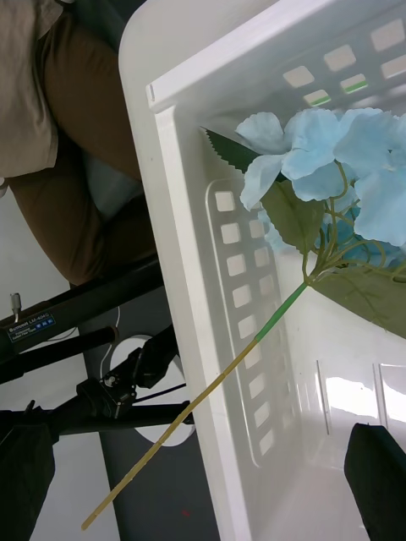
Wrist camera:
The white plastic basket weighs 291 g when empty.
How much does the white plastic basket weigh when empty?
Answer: 291 g
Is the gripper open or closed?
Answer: The gripper is open.
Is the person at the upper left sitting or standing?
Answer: The person is sitting.
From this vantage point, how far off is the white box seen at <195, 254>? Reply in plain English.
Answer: Approximately 231 mm.
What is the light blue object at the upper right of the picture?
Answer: An artificial flower
